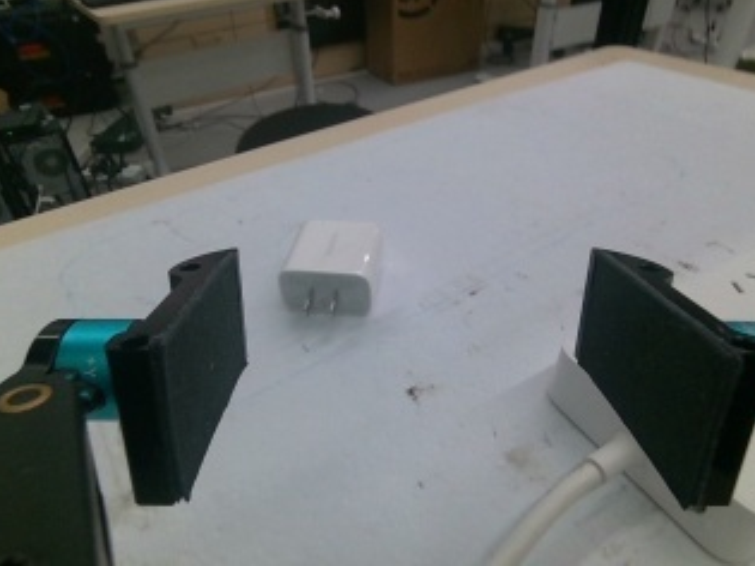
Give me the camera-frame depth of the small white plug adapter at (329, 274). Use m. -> Roughly 0.255 meters
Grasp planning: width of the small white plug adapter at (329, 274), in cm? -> Roughly 4.7 centimeters
